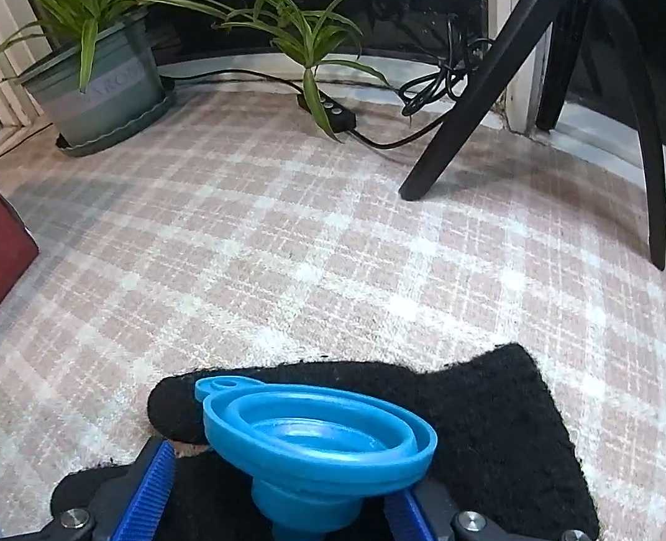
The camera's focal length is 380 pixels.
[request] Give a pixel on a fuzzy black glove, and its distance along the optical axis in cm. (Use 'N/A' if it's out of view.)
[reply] (487,441), 10.5 cm
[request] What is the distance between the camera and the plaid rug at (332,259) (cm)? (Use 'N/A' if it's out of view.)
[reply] 19.0
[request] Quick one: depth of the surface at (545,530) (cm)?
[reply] 8.3
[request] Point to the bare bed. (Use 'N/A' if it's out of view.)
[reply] N/A
